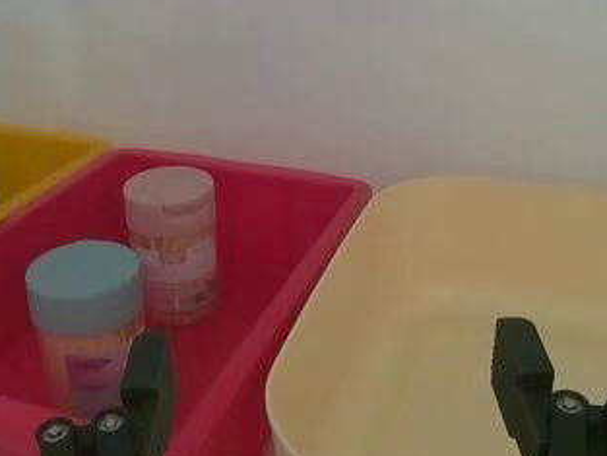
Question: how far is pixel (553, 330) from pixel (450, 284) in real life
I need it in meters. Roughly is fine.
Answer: 0.06 meters

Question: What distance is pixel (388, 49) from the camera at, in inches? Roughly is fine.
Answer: 18 inches

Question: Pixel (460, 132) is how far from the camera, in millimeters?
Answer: 469 millimeters

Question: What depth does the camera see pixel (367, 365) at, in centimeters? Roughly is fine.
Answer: 40 centimeters

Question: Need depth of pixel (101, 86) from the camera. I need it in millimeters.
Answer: 549 millimeters

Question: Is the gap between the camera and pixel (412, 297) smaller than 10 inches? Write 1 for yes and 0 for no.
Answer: 0

